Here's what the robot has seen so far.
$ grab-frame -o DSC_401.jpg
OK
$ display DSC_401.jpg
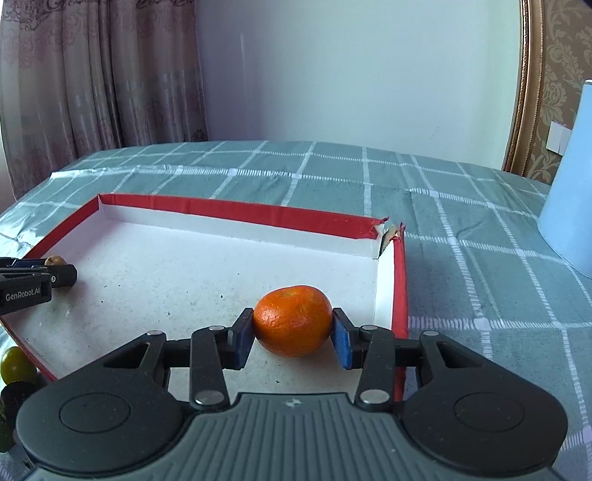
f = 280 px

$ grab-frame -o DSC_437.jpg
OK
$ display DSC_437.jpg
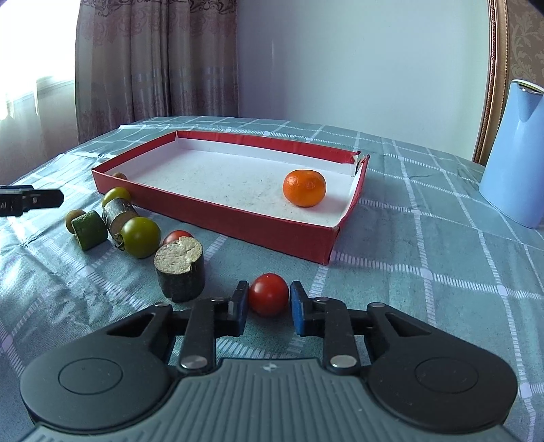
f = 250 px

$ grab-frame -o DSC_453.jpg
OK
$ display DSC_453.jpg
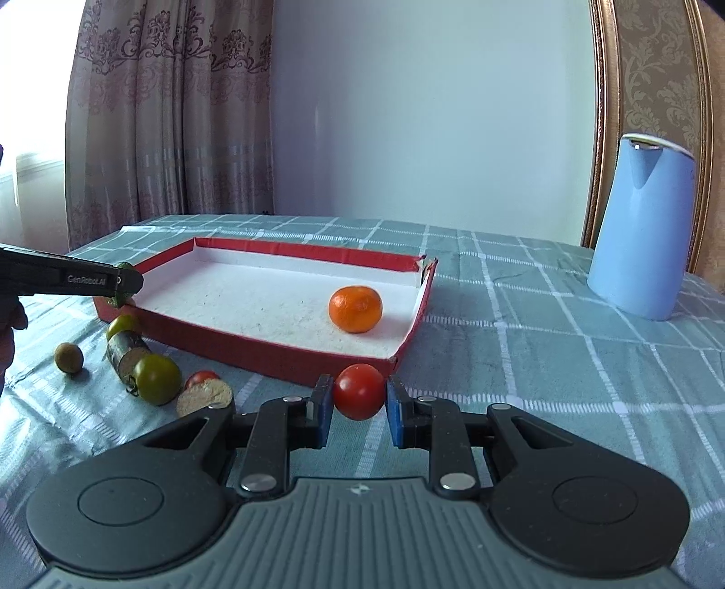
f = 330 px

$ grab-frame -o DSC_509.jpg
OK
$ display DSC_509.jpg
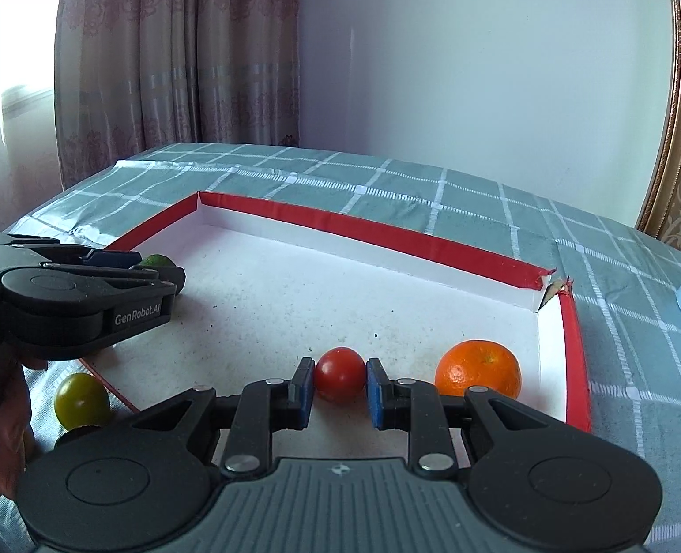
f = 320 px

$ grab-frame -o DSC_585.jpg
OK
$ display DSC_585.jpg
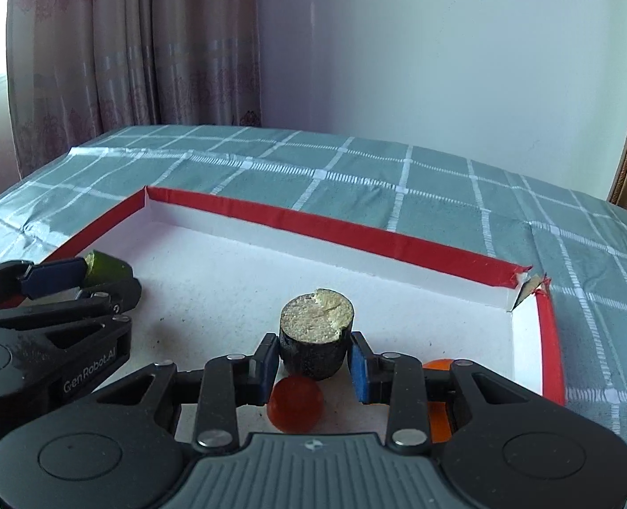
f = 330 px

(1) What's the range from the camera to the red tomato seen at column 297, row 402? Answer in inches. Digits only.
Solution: 5.2
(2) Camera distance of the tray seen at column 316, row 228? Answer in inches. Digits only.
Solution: 9.0
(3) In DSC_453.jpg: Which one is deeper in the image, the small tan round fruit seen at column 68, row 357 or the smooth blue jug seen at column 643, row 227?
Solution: smooth blue jug
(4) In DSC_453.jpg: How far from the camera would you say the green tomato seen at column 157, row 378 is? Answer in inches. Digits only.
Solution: 7.4
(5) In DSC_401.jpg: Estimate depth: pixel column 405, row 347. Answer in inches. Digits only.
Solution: 3.4
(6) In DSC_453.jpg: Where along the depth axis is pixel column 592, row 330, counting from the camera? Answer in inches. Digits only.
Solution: 11.4
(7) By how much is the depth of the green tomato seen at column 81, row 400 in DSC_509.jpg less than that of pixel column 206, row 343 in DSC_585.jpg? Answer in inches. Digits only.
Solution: 2.5
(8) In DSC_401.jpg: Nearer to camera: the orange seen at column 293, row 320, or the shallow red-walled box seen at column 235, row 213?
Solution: orange
